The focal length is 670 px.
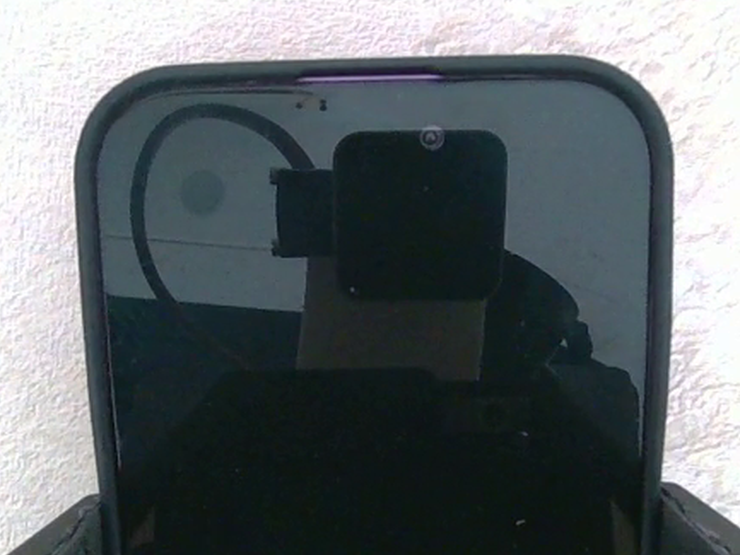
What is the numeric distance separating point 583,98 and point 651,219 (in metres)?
0.017

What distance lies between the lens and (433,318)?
82 mm

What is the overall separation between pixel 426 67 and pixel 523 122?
0.044 feet

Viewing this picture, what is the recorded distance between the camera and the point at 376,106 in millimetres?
81

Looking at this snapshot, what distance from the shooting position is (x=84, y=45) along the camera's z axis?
90 mm

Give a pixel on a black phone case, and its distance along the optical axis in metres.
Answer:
(375, 315), 0.082 metres

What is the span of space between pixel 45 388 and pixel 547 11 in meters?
0.087

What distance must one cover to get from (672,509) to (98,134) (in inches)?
3.32

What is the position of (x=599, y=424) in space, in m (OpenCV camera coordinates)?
(0.029, 0.019, 0.083)

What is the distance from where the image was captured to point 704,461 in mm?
95

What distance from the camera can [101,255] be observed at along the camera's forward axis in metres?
0.083

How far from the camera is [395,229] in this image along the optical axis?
0.081 m

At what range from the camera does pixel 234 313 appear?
3.27 inches

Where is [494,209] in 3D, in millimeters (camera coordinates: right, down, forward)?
(15, -8, 81)

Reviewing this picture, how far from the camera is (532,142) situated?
81 millimetres
